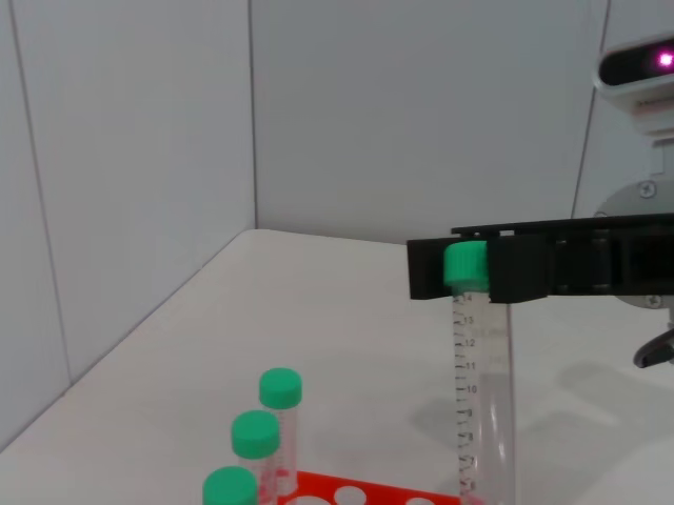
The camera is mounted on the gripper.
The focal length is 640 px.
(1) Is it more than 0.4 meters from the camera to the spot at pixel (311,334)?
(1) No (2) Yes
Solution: 2
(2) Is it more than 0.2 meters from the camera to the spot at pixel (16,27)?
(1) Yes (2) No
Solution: 1
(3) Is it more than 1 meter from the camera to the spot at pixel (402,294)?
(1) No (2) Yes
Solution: 1
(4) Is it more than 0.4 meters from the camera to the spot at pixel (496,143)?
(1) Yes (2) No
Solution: 1
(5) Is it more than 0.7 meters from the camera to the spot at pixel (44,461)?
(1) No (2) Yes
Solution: 1
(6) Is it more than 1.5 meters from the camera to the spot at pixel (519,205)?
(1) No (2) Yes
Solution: 1
